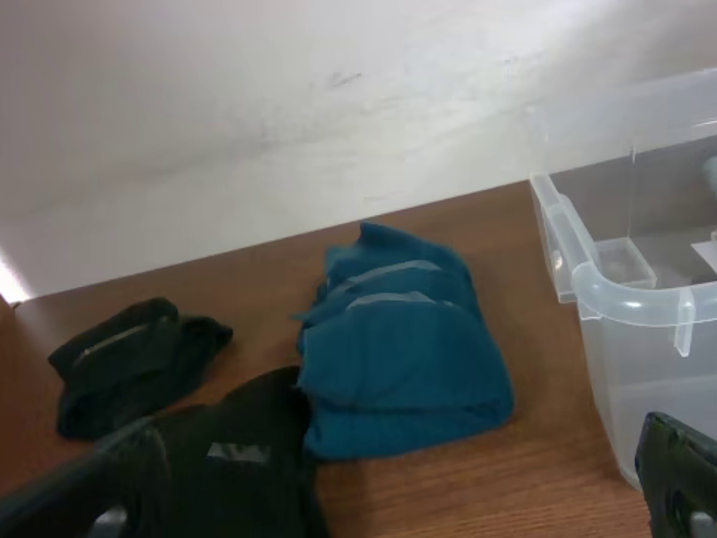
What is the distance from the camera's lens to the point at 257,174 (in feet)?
2.042

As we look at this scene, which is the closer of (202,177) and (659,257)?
(659,257)

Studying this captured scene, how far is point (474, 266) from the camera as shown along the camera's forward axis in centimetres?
46.0

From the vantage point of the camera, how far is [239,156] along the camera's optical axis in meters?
0.613

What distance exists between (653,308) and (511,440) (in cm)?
15.5

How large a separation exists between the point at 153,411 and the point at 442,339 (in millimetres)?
259

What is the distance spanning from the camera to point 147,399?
15.91 inches

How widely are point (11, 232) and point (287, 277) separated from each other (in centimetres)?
40.3

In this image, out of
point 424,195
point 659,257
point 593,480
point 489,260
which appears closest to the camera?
point 593,480

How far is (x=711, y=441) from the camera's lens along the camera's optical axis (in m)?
0.073

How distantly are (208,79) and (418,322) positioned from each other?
1.401 feet

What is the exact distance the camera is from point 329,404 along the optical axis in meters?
0.286

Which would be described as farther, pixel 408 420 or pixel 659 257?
pixel 659 257

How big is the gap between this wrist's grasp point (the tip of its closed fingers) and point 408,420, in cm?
19.8

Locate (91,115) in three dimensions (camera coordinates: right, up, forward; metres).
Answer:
(-0.311, 0.180, 0.601)

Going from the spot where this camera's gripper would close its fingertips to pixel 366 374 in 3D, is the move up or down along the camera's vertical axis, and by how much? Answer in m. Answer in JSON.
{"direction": "down", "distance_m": 0.025}

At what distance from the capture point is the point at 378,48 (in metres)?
0.542

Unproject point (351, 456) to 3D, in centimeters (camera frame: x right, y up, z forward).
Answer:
(-0.3, -11.3, 29.3)

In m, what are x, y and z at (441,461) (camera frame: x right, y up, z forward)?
(0.050, -0.115, 0.286)

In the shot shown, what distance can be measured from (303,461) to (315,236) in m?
0.384

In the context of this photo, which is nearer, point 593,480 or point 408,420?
point 593,480

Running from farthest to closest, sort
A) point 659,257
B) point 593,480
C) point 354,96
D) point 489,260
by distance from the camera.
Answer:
1. point 354,96
2. point 489,260
3. point 659,257
4. point 593,480

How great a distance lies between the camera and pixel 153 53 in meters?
0.562

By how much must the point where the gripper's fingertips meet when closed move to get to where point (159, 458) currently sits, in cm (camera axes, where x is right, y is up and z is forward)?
(-4.7, -0.3, 0.2)

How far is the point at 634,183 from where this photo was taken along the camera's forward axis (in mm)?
389

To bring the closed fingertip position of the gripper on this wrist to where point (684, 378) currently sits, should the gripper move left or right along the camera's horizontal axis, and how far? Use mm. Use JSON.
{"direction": "right", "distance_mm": 118}

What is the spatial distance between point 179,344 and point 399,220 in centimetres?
29.5
